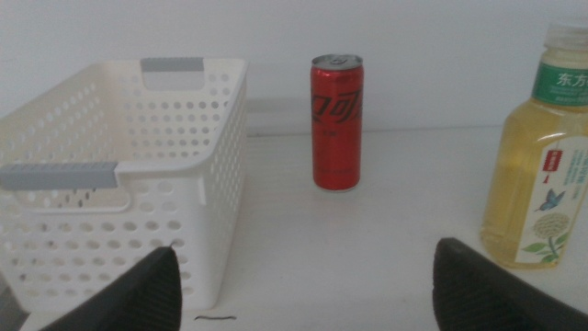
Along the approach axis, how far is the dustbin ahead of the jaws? About 15.0 inches along the axis.
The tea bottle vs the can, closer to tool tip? The tea bottle is closer.
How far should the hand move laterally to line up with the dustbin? That's 5.2 inches to the left.
